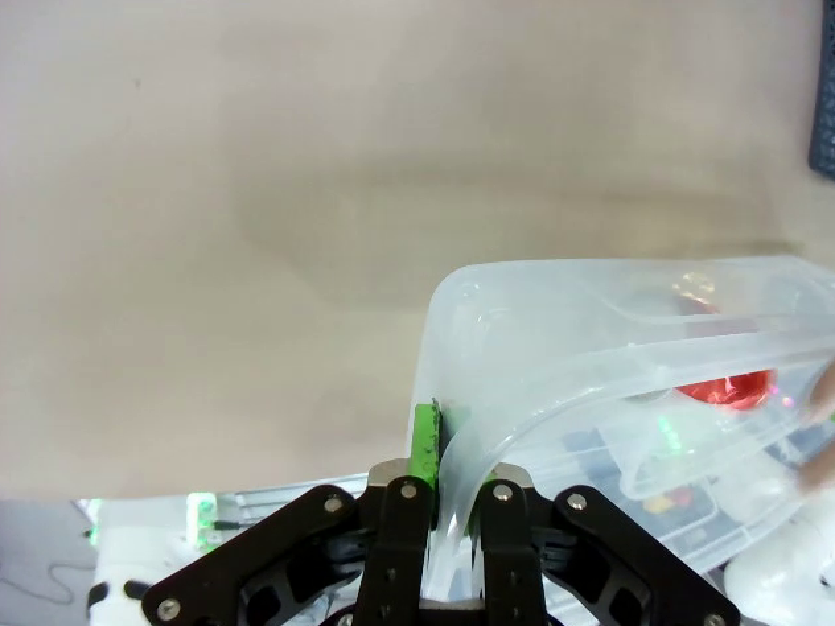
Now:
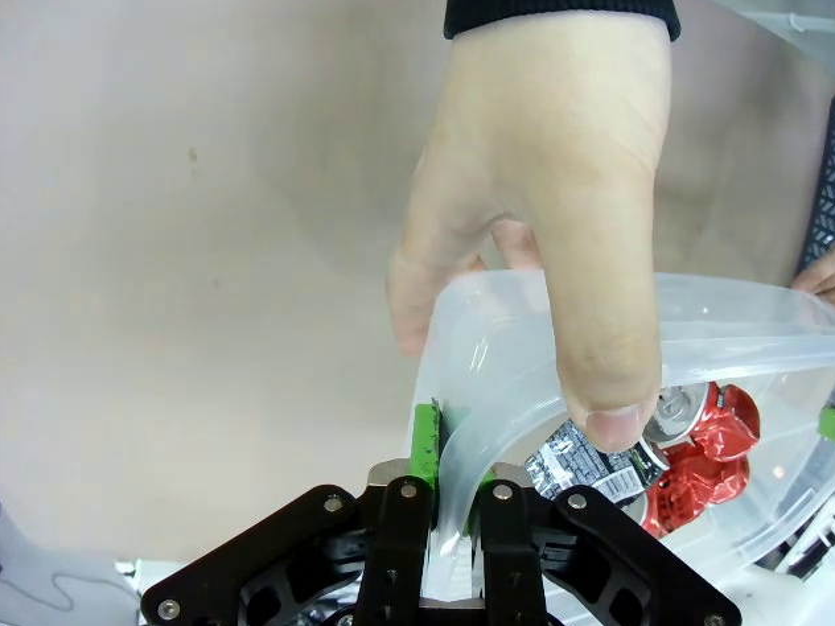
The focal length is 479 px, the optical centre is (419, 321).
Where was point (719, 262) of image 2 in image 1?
[734, 81]
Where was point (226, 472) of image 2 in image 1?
[160, 356]
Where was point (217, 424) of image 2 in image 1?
[143, 284]
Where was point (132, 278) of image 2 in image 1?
[44, 98]
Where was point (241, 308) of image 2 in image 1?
[164, 114]
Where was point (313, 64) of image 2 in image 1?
out of view
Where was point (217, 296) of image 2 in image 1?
[137, 102]
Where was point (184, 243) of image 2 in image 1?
[102, 44]
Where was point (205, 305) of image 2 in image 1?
[123, 117]
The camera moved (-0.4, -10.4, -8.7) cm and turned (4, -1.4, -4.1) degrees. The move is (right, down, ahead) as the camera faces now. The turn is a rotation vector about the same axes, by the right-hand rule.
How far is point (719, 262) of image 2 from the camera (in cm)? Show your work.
Same point in image 1: (734, 81)
Lens distortion: too large to triangulate
Depth ≈ 39.8 cm
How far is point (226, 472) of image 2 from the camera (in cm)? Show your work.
Same point in image 1: (160, 356)
Lens distortion: too large to triangulate
Depth ≈ 39.9 cm
